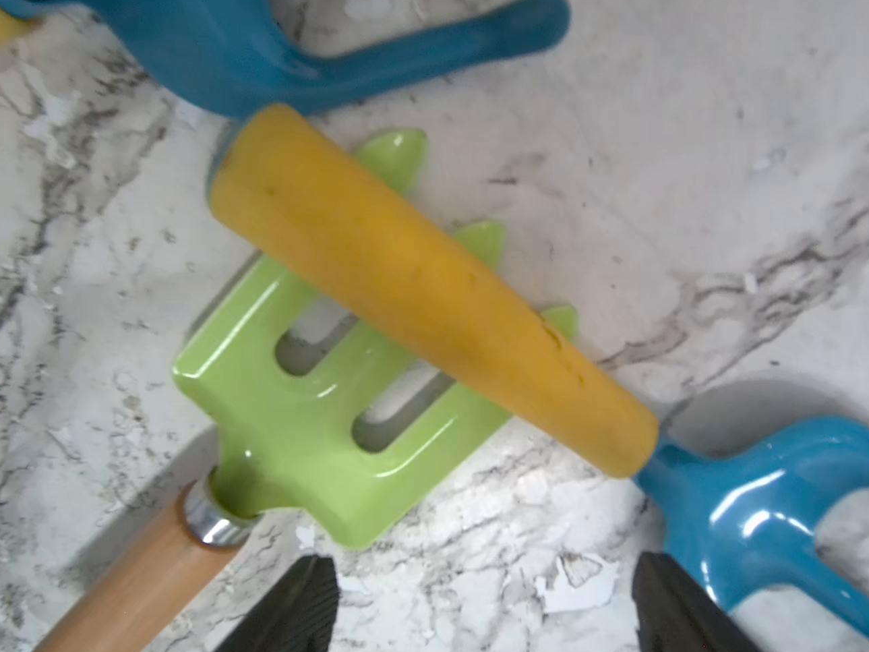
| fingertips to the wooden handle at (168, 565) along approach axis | 1.6 centimeters. |
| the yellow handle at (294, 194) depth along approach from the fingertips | 1.8 centimeters. |
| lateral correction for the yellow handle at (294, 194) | Left. |
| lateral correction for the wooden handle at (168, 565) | Left. |
